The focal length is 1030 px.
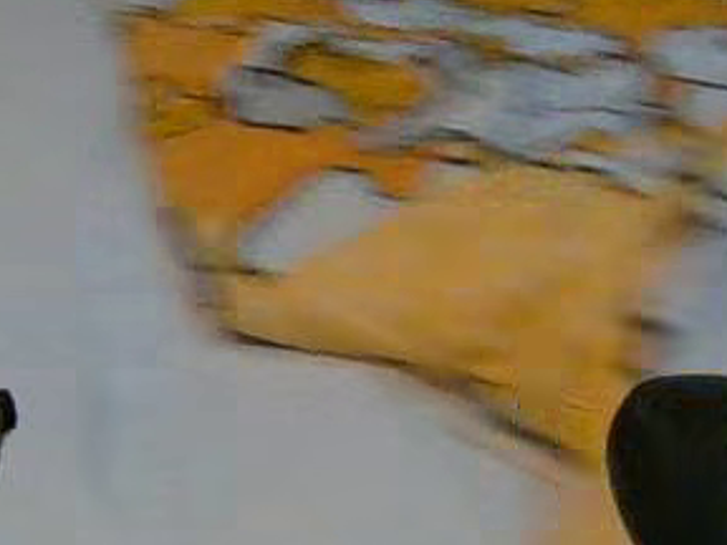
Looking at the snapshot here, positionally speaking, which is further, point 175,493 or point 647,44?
point 647,44

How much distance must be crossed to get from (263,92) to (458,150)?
0.148 meters

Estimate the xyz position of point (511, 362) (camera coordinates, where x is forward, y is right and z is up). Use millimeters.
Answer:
(380, 52, -33)

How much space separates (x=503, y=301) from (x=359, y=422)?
7.0cm

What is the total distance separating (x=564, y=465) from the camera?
360 mm

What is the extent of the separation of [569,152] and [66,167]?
0.279 metres

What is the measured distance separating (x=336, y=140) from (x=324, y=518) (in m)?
0.280

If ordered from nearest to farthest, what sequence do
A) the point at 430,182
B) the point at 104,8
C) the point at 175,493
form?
the point at 175,493
the point at 430,182
the point at 104,8

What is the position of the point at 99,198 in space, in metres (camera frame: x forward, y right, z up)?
(0.544, -0.143, 0.040)

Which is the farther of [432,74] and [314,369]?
[432,74]

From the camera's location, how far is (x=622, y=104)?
25.86 inches

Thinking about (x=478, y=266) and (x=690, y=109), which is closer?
(x=478, y=266)

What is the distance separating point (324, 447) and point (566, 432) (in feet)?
0.277

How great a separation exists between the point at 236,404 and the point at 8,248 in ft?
0.568

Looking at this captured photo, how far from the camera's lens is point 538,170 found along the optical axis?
1.524 feet

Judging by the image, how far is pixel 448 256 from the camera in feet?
1.368

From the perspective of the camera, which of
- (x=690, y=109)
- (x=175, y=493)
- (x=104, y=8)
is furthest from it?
(x=104, y=8)

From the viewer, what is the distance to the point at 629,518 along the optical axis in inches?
4.16

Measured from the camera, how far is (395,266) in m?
0.423

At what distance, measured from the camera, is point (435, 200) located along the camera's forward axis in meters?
0.455

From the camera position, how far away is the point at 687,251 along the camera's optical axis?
400 millimetres

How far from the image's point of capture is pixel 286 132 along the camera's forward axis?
1.904 ft

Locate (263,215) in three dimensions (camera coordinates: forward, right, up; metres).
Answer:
(0.496, -0.050, 0.027)
